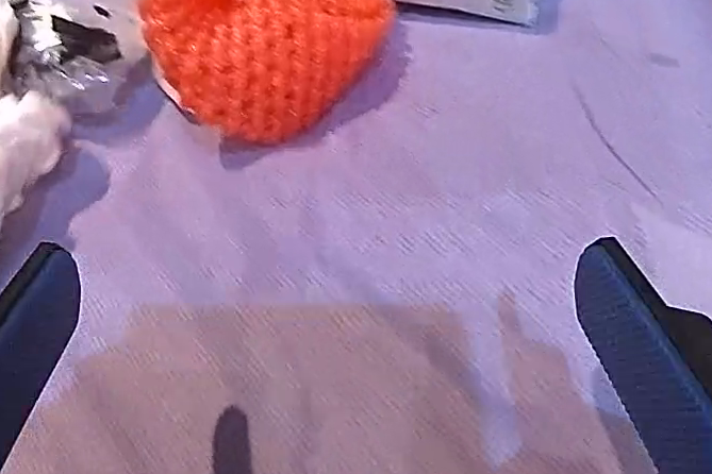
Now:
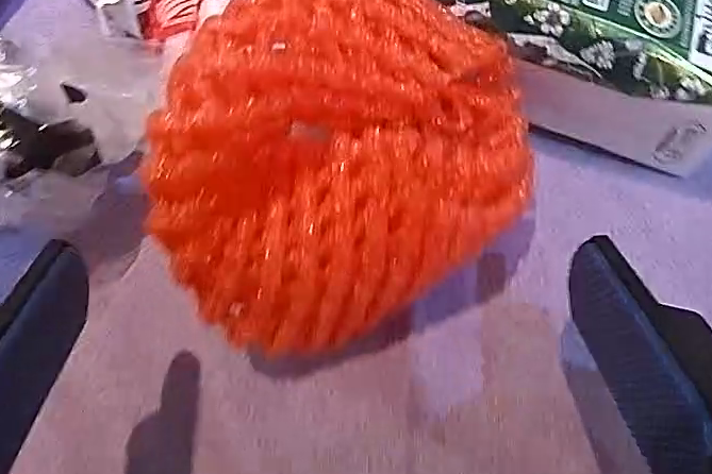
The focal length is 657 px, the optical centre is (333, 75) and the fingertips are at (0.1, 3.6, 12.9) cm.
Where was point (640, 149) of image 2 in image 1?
[482, 4]
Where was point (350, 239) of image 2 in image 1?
[265, 43]
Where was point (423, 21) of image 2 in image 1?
out of view
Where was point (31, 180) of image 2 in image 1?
[76, 66]
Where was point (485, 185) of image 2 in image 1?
[348, 8]
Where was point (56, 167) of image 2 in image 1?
[92, 55]
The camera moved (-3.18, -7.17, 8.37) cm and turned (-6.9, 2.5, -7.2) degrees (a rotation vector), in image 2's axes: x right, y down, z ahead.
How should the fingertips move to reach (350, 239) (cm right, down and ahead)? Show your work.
In image 1: (265, 43)
Lens distortion: small
Without the rotation = (265, 43) rotated by (6.9, -2.5, 7.2) degrees = (244, -48)
Shift in y = -48 - 239 = -287 px
Pixels from centre = -48 - 75 = -123 px
Depth = (focal length * move down - pixels from centre * move ahead) / shift = (657 * (-7.17) - (-123) * 8.37) / (-287) = (-4710.69 - (-1029.51)) / (-287) = -3681.18 / (-287) = 12.8 cm
Right of the camera = (x - centre x) * depth / focal length = (350 - 333) * 12.8 / 657 = 0.3 cm
Down from the camera = (y - centre y) * depth / focal length = (239 - 75) * 12.8 / 657 = 3.2 cm
From the fingertips = (right, down, depth) - fingertips = (0.3, 3.2, 12.8) - (0.1, 3.6, 12.9) = (0.2, -0.4, -0.1) cm
Between the fingers? yes
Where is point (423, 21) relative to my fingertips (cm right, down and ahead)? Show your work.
In image 1: out of view, so can't triangulate
Estimated depth: about 13.8 cm
Right of the camera = (x - centre x) * depth / focal length = (423 - 333) * 13.8 / 657 = 1.9 cm
Down from the camera = (y - centre y) * depth / focal length = (21 - 75) * 13.8 / 657 = -1.1 cm
From the fingertips = (right, down, depth) - fingertips = (1.9, -1.1, 13.8) - (0.1, 3.6, 12.9) = (1.8, -4.7, 0.9) cm
Between the fingers? no
